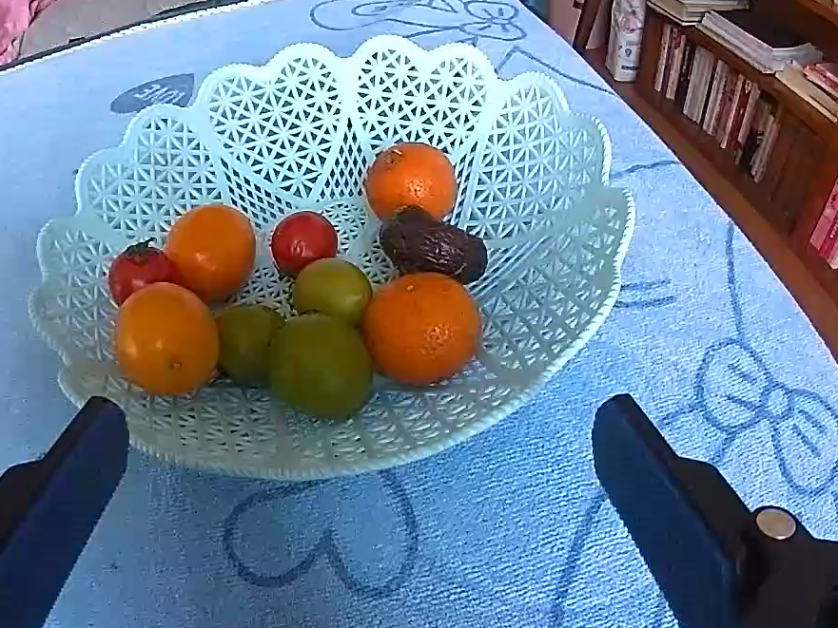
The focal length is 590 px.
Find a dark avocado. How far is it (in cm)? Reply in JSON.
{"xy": [431, 247], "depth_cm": 20.0}
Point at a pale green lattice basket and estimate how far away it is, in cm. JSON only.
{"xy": [334, 103], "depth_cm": 28.2}
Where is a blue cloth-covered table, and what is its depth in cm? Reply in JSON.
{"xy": [381, 606], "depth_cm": 14.6}
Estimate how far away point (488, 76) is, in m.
0.248
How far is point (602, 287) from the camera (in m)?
0.156
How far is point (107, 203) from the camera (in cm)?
23.6
